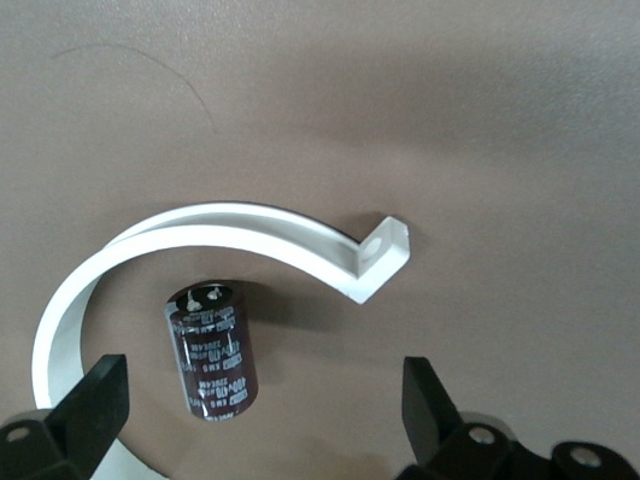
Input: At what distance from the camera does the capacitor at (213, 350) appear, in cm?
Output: 17.0
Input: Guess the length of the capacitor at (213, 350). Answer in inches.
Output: 2.1
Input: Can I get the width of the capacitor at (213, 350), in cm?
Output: 2.8
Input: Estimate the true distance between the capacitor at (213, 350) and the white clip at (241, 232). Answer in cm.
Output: 4.7
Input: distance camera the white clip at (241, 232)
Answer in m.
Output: 0.157
